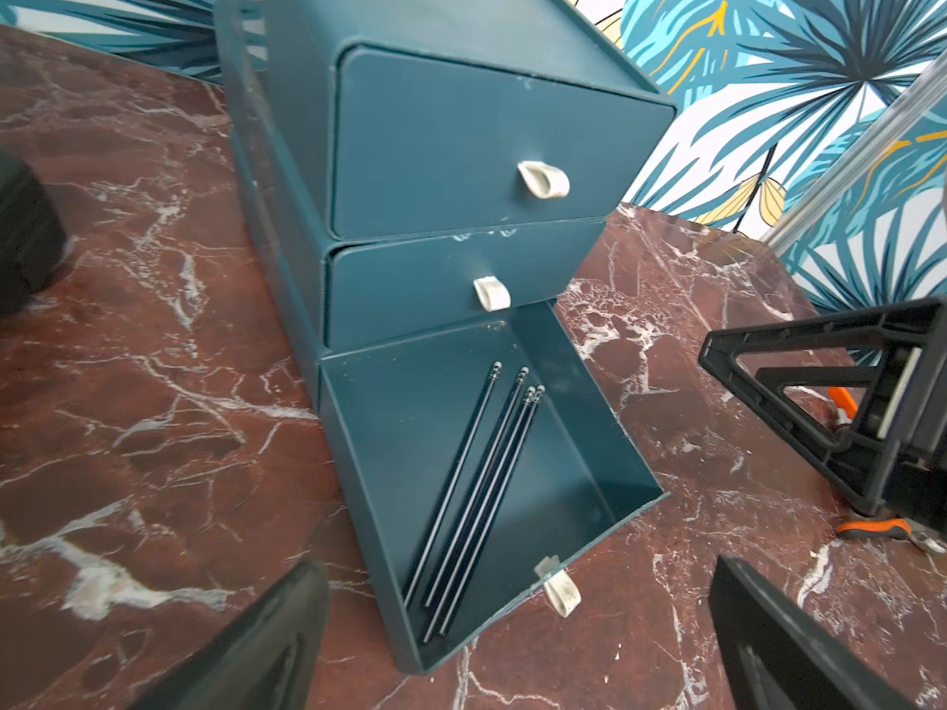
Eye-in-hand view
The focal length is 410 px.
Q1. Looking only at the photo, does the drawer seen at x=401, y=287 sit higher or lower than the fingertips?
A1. higher

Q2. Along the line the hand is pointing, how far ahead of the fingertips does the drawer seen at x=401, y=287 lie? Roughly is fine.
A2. 6 inches

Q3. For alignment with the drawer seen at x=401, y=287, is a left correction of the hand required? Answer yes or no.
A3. yes

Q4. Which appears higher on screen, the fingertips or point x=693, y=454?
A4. point x=693, y=454

